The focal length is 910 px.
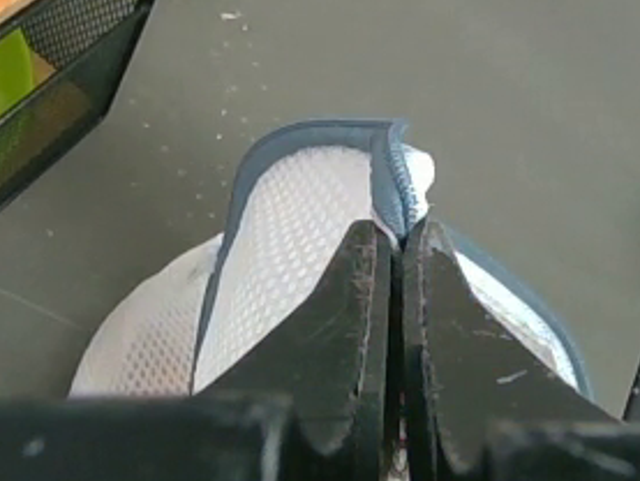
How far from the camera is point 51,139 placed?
425 millimetres

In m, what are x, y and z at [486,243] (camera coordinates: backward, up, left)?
(-0.518, -0.002, -0.096)

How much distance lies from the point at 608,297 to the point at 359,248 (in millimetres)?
442

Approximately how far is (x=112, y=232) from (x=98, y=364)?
0.077 m

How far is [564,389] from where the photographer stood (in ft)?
0.246

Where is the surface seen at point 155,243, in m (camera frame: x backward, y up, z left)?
(-0.442, -0.001, 0.078)

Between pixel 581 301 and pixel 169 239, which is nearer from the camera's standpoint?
pixel 169 239

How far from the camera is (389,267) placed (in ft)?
0.399

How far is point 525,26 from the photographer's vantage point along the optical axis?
1.998 ft

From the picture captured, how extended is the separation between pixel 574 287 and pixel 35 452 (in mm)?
520

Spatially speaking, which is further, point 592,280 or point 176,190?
point 592,280

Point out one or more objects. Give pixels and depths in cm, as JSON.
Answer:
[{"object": "raised lid", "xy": [289, 255], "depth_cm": 18.8}]

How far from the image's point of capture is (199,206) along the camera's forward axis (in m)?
0.459

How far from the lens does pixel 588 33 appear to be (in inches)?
24.93

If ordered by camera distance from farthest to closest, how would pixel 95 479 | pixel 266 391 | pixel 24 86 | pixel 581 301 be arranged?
pixel 581 301, pixel 24 86, pixel 266 391, pixel 95 479

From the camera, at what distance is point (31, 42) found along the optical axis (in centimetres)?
44.1

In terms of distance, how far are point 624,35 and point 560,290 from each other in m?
0.237

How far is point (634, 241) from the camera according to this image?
0.563 metres
